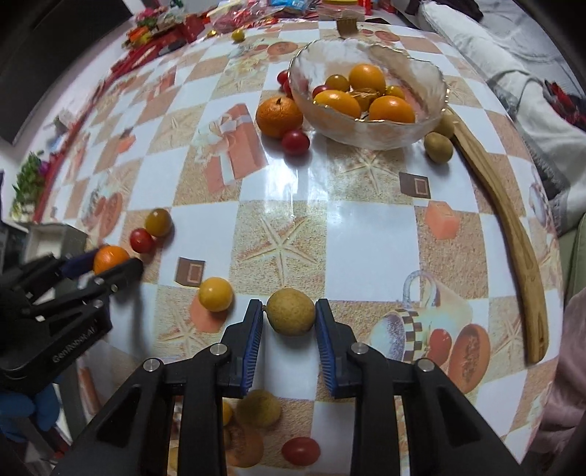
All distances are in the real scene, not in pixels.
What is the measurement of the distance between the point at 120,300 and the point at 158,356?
6.4 centimetres

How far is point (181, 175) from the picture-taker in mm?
176

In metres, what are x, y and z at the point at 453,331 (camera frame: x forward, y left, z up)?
(0.112, -0.109, -0.054)

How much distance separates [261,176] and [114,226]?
0.160m

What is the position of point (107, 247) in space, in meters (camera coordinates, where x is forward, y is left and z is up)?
(0.143, 0.150, 0.002)

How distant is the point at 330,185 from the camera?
151mm

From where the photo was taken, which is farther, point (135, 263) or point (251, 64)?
point (251, 64)

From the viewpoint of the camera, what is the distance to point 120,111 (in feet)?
0.827

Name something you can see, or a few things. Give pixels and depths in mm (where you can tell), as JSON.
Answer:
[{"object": "glass bowl", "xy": [366, 137]}, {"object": "orange", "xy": [279, 116], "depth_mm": 145}, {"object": "long wooden paddle", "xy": [513, 234]}, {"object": "small round brown fruit", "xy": [290, 311], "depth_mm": 107}]

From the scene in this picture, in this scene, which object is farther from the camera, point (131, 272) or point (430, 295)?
point (131, 272)

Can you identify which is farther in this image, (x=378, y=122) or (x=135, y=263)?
(x=135, y=263)

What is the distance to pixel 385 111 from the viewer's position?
0.127m

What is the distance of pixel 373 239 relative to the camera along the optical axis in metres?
0.137

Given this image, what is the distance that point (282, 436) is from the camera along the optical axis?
0.113 meters

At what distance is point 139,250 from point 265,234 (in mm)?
102

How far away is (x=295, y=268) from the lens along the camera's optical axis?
140 mm

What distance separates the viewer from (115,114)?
25.4 cm

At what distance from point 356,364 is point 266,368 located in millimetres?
78
